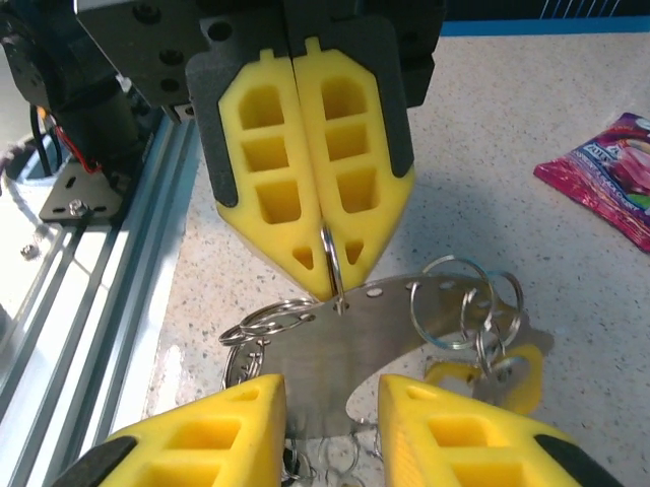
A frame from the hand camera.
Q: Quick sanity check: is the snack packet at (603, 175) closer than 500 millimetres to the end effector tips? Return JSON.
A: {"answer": true}
